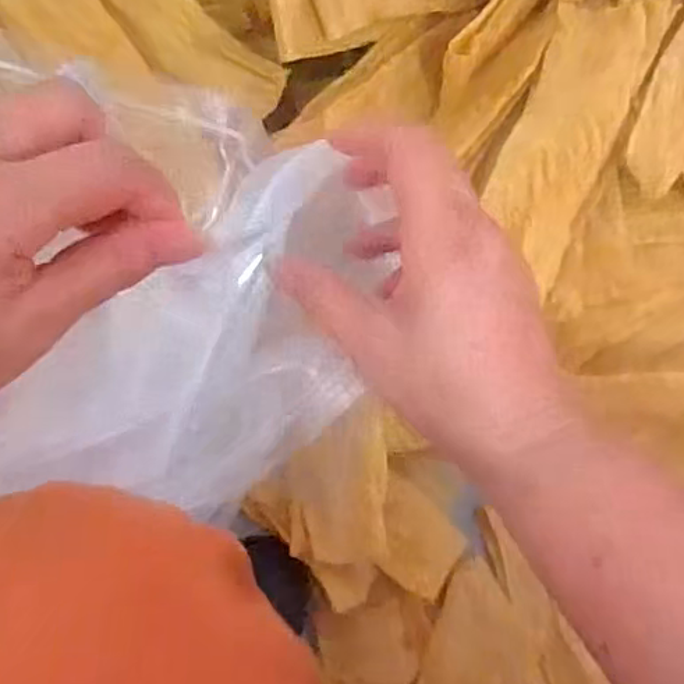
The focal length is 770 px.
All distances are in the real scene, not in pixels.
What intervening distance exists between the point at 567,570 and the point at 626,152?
18.88 inches

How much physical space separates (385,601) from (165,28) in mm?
503

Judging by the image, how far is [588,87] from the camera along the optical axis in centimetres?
66.2

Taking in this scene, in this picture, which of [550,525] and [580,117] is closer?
[550,525]

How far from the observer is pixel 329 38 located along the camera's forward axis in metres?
0.62

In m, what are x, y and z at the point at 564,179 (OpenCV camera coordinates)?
(0.176, -0.132, 0.637)

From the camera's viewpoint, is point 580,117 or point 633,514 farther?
point 580,117

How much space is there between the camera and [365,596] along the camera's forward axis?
0.64m

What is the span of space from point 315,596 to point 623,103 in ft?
1.56

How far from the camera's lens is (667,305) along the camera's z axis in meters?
0.69

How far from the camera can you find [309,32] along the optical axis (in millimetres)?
614

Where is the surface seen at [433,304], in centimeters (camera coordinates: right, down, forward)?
(3.2, -1.4, 28.5)

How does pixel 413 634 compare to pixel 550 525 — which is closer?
pixel 550 525

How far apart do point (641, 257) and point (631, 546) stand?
48.1 centimetres

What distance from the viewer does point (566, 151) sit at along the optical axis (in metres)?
0.64

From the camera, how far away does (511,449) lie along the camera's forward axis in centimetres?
27.5

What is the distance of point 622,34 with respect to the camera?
67.6 centimetres

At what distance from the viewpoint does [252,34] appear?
69.9cm

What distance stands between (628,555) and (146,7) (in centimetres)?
55.8

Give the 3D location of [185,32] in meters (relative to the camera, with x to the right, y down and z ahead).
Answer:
(-0.132, -0.260, 0.623)

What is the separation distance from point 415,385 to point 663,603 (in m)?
0.10
